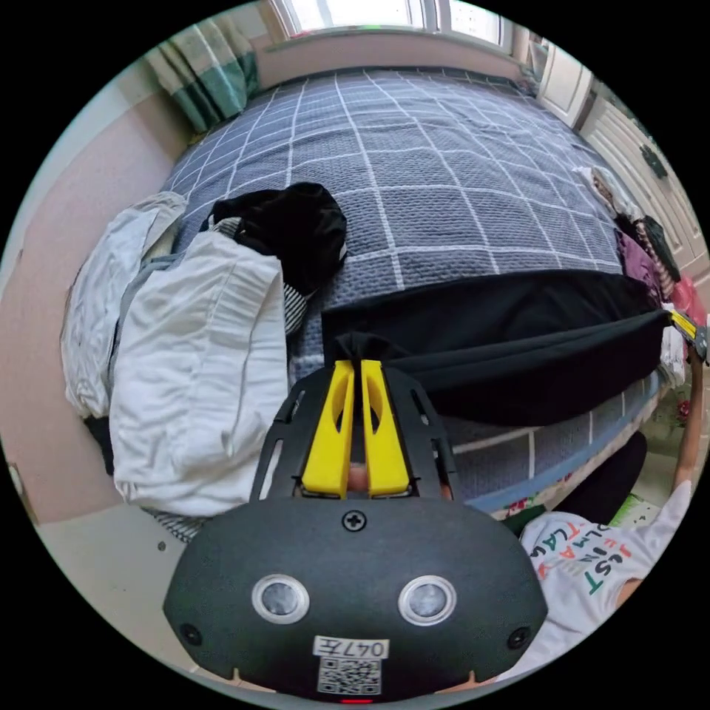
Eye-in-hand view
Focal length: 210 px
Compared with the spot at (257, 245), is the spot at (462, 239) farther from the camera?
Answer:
Yes.
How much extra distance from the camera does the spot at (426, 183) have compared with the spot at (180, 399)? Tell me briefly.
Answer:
Roughly 0.15 m farther from the camera.
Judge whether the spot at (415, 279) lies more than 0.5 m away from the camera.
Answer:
No.
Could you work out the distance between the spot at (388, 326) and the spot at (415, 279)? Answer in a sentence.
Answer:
The distance is about 0.09 m.
